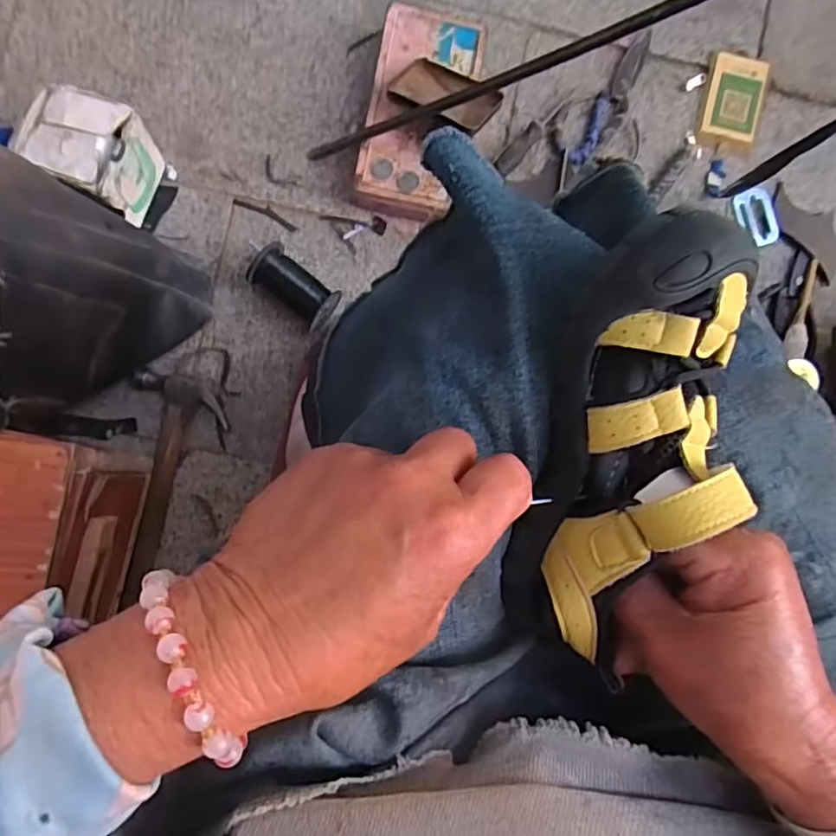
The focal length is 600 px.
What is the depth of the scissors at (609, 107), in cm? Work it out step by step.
Opposite edges: (648, 29), (579, 169)
Real size across the line of sight ≈ 19.2 cm
Size in pixels = √((648 − 579)² + (169 − 29)²) = 156 px
Distance from the camera = focal length × real size / size in pixels = 600 × 19.2 / 156 = 73.8 cm
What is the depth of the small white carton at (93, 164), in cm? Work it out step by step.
Opposite edges: (30, 104), (175, 194)
Real size across the line of sight ≈ 18.3 cm
Size in pixels = √((175 − 30)² + (194 − 104)²) = 171 px
Distance from the camera = focal length × real size / size in pixels = 600 × 18.3 / 171 = 64.2 cm
